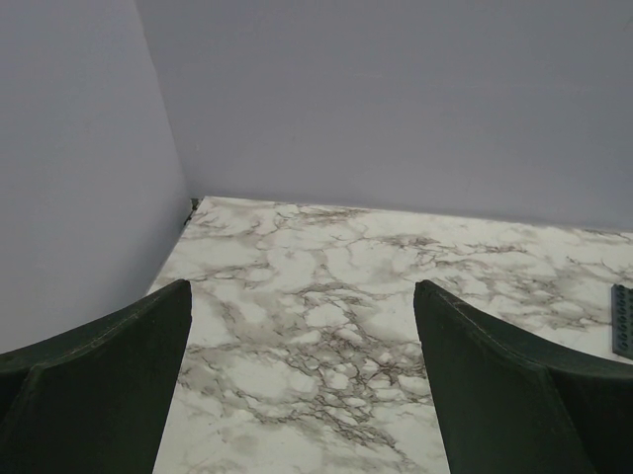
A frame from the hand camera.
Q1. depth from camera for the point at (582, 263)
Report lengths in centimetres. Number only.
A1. 61.7

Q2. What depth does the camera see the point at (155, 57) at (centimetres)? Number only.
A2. 59.3

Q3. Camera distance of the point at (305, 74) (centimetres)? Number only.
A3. 58.5

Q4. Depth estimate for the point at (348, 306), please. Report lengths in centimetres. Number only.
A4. 55.0

